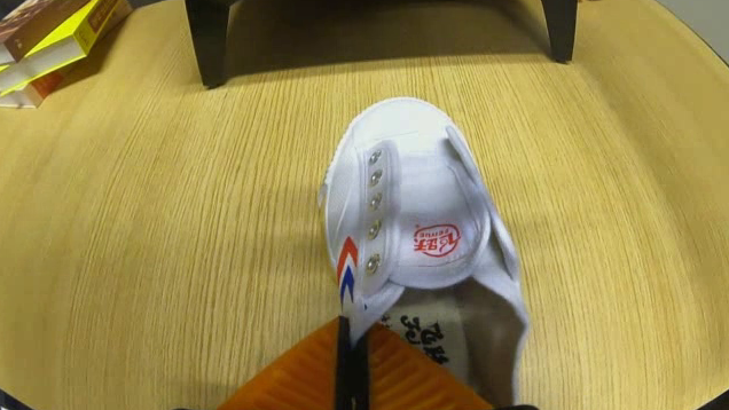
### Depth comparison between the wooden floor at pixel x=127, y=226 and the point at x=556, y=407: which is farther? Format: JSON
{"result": "wooden floor at pixel x=127, y=226"}

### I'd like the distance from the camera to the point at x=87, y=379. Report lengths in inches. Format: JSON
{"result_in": 7.2}

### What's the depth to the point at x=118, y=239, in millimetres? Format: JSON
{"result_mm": 238}

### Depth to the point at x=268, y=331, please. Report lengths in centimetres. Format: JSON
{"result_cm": 20.4}

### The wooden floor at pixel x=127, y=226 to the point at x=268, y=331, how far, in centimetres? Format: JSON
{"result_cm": 14.3}

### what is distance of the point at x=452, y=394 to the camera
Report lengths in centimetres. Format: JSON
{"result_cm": 9.6}

